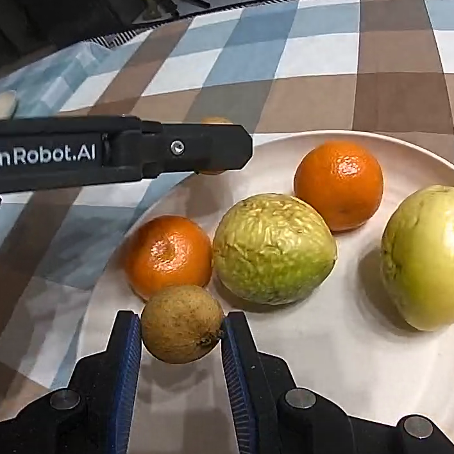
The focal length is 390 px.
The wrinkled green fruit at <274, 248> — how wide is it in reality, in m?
Around 0.05m.
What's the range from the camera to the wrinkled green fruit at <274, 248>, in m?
Around 0.14m.
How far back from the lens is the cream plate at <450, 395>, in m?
Around 0.11m.
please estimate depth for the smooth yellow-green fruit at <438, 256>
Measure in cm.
Around 11cm.
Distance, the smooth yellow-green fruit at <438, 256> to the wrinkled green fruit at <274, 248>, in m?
Around 0.06m.
